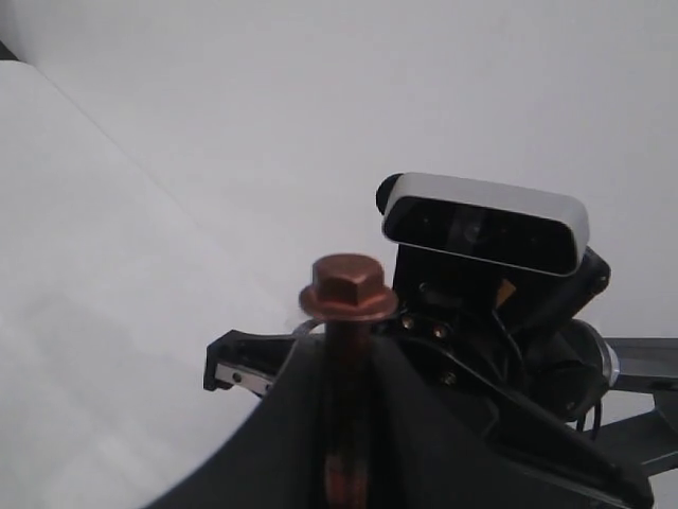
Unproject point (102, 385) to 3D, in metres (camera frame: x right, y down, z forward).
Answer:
(-0.191, 0.123, 0.424)

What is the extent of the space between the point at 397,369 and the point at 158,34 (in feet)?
2.08

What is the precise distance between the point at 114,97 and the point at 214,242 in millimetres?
218

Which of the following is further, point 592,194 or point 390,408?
point 592,194

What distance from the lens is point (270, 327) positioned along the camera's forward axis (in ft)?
2.21

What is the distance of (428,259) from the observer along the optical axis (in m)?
0.24

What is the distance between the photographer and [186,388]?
494mm

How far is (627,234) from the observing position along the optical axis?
0.61 m

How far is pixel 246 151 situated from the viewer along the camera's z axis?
25.64 inches

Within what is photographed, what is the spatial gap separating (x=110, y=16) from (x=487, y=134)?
1.538 feet

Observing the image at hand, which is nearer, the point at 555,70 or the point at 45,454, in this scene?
the point at 45,454

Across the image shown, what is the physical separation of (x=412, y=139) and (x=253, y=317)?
29.4 cm

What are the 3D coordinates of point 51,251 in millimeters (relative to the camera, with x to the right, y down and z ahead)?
(-261, 18, 477)

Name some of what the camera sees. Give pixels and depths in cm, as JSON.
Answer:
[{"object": "copper bolt", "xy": [345, 301], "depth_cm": 10.2}]

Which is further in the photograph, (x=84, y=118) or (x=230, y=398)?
(x=84, y=118)

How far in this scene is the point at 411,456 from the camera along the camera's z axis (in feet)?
0.24

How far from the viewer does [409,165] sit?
0.63 metres

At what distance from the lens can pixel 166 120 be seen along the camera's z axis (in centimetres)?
65.7
